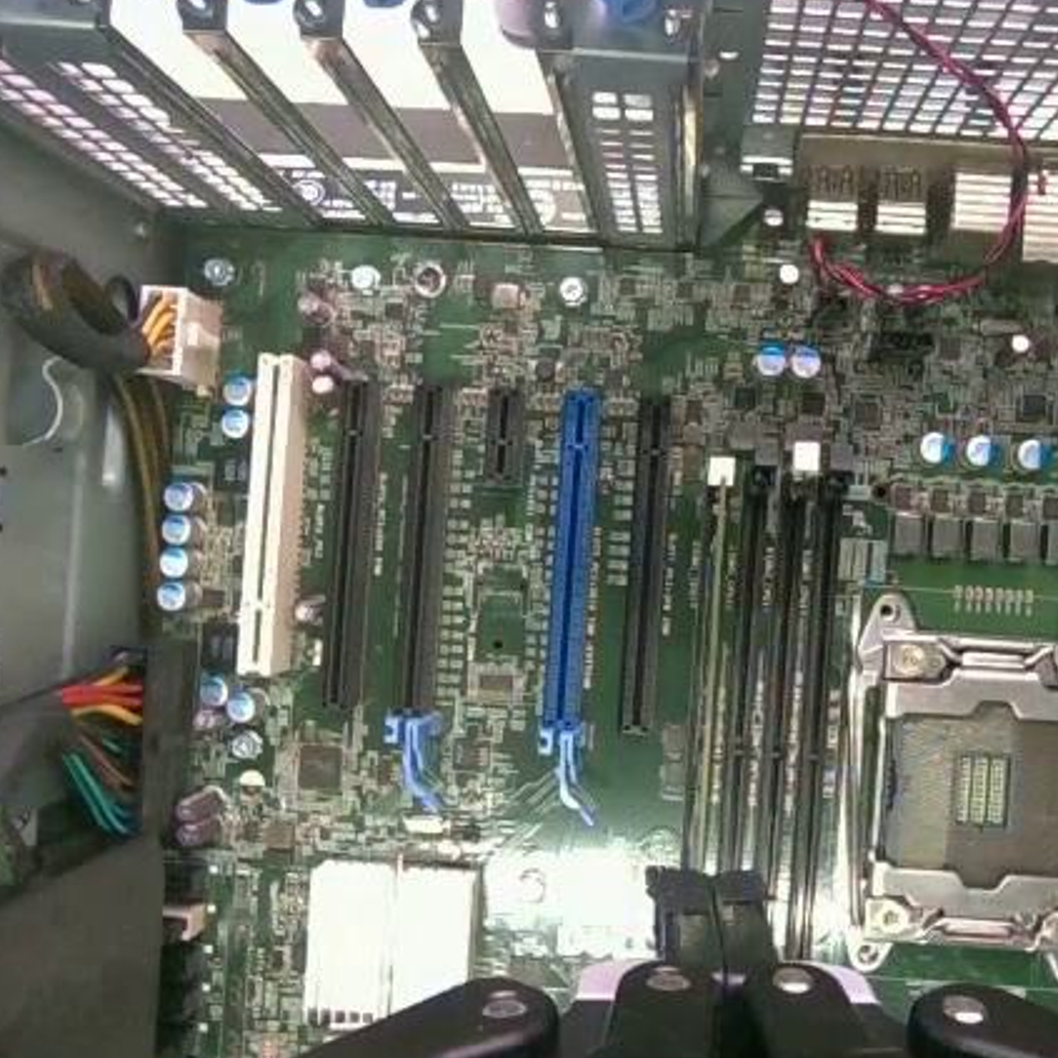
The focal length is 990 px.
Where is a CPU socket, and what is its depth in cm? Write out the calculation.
Pixel: (994, 814)
Edges: (985, 944), (1001, 640)
Apparent span = √((1001 − 985)² + (944 − 640)²) = 304 px
Actual span ≈ 8.3 cm
Depth = focal length × actual span ÷ apparent span = 990 × 8.3 ÷ 304 = 27.0 cm
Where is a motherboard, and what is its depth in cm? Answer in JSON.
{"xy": [604, 564], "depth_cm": 27.3}
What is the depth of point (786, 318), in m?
0.273
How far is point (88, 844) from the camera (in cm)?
23.7
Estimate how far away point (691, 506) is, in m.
0.273
